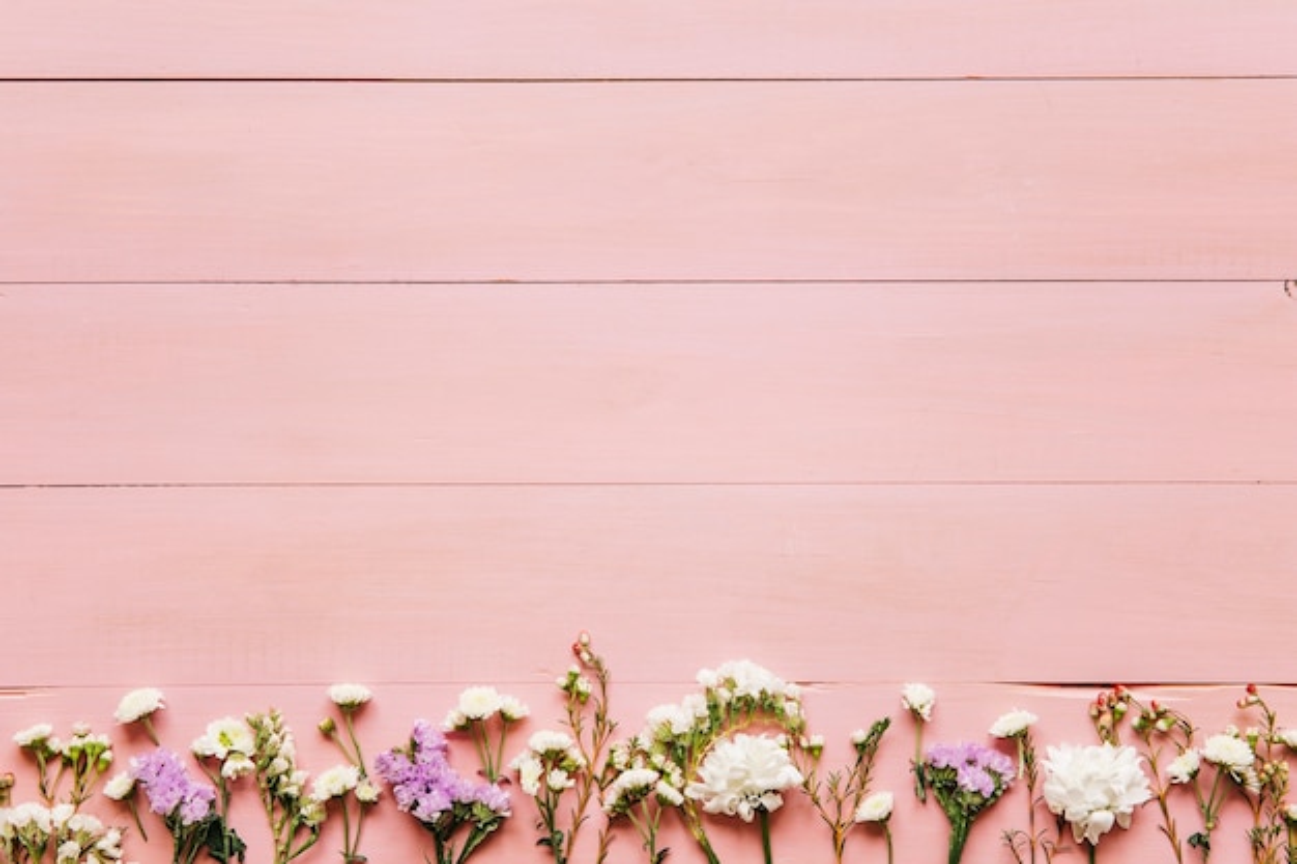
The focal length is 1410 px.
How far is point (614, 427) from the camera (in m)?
0.744
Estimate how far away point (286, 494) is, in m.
0.740
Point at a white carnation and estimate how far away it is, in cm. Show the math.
Pixel: (744, 778)
Edges: (686, 794), (790, 763)
Apparent span = √((790 - 686)² + (794 - 763)²) = 109 px
Real span ≈ 5.5 cm
Distance = focal length · real span / apparent span = 1410 · 5.5 / 109 = 71.1 cm
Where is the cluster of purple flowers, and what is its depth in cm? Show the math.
Pixel: (434, 780)
Edges: (382, 755), (506, 815)
Apparent span = √((506 - 382)² + (815 - 755)²) = 138 px
Real span ≈ 7.1 cm
Distance = focal length · real span / apparent span = 1410 · 7.1 / 138 = 72.5 cm
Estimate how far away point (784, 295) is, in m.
0.747
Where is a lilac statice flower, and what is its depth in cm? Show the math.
Pixel: (974, 767)
Edges: (929, 751), (1012, 778)
Apparent span = √((1012 - 929)² + (778 - 751)²) = 87 px
Real span ≈ 4.5 cm
Distance = focal length · real span / apparent span = 1410 · 4.5 / 87 = 72.9 cm
